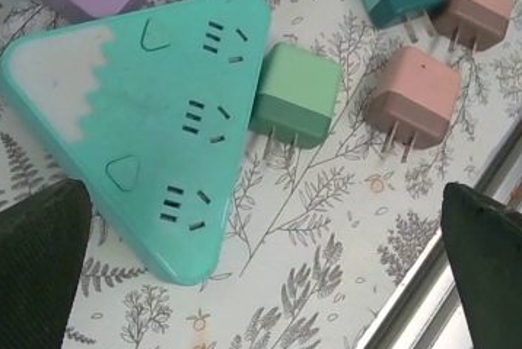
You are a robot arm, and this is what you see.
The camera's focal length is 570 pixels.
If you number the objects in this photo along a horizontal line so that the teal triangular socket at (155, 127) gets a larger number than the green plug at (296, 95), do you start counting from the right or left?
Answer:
right
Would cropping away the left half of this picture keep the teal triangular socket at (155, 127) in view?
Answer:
no
